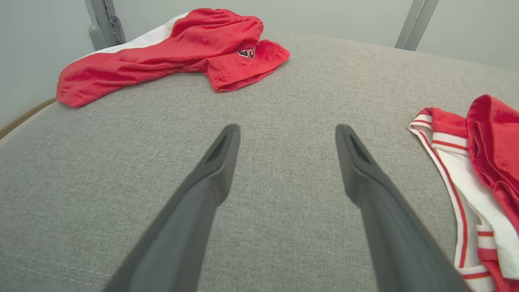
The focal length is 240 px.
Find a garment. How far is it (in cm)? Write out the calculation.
Pixel: (211, 44)
Edge pixels: (69, 65), (276, 43)
Size in the image = sqrt((276 - 69)^2 + (65 - 43)^2) = 208 px
Real size ≈ 27.4 cm
Distance from the camera = focal length * real size / size in the image = 240 * 27.4 / 208 = 31.6 cm
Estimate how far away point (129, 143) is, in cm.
22.0
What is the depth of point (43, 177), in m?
0.191
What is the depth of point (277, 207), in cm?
19.2
